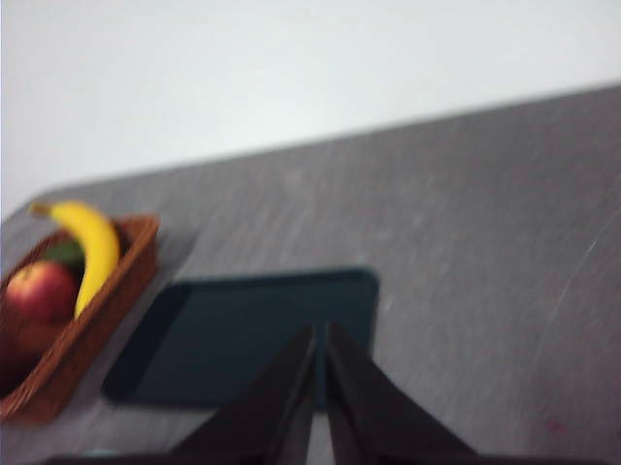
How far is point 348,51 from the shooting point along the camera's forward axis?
665 millimetres

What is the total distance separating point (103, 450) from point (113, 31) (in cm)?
63.2

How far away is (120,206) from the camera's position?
2.569 feet

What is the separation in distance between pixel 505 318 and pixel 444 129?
0.37 meters

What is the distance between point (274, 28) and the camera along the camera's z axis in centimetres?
66.5

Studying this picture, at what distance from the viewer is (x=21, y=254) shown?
0.75 metres

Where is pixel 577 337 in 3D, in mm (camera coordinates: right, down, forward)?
(201, 83, 340)

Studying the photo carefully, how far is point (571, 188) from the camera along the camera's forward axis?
476 mm

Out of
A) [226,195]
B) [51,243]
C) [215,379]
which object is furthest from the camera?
[226,195]

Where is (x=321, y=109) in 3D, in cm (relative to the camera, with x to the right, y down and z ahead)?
(0.6, -20.3, 73.0)

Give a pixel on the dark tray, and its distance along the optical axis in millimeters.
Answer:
(253, 330), 441 millimeters

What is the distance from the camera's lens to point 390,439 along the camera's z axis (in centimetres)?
6.9

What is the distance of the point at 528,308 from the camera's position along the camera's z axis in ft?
1.23

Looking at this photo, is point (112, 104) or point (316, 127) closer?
point (316, 127)

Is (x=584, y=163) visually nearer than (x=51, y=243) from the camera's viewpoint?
Yes

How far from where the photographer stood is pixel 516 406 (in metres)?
0.31

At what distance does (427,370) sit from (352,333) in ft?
0.25

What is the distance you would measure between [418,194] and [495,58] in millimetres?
254
